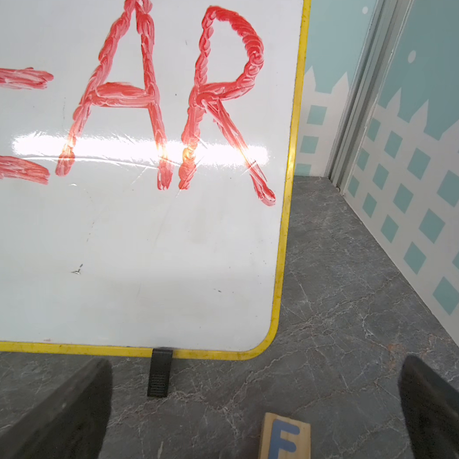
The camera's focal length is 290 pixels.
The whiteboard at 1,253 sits 18 centimeters from the gripper's fingertips.
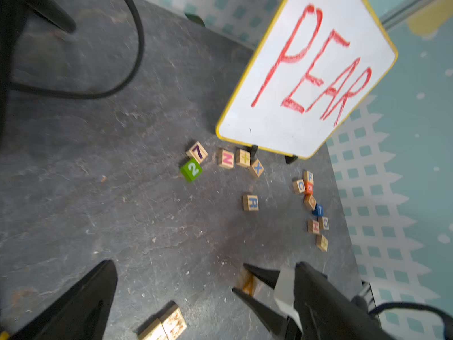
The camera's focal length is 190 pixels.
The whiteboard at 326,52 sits 40 centimeters from the gripper's fingertips.
